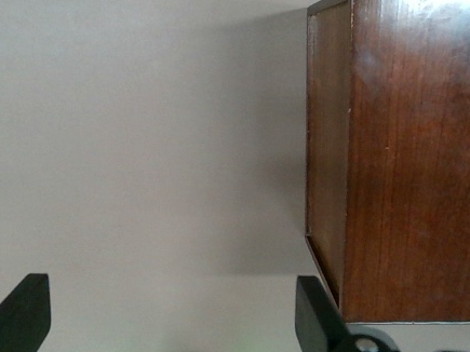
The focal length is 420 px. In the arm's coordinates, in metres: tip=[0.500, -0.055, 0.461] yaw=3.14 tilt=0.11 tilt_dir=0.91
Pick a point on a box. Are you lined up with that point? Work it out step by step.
Box: at (439, 151)
Where the gripper would land: (212, 126)
Offset right in the image ≈ 0.225 m
Offset up in the image ≈ 0.004 m
Image right, in the arm's axes = (cos(yaw), sin(yaw)) = (cos(3.14), sin(3.14)) = (-1.000, 0.002)
Image up, in the arm's axes = (-sin(yaw), cos(yaw)) = (-0.002, -1.000)
Move = offset right · image right + offset up · image up = 0.225 · (-1.000, 0.002) + 0.004 · (-0.002, -1.000) = (-0.225, -0.004) m
Goal = tip + move = (0.500, -0.055) + (-0.225, -0.004) = (0.275, -0.059) m
Distance to move = √((-0.225)² + (-0.004)²) = 0.225 m
Lined up (within 0.02 m)? 0.225 ≥ 0.02, so no
